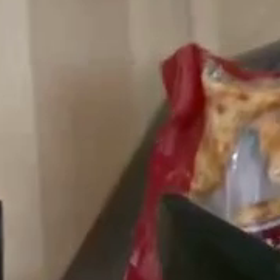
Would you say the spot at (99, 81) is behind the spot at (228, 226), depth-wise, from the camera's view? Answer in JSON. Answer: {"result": true}
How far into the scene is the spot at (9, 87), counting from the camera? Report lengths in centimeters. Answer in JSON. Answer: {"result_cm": 21.0}
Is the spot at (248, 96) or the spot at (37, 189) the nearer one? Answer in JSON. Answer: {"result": "spot at (248, 96)"}
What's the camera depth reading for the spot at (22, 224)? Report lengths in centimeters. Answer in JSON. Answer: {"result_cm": 21.5}
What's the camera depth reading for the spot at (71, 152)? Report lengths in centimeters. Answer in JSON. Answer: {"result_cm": 22.3}
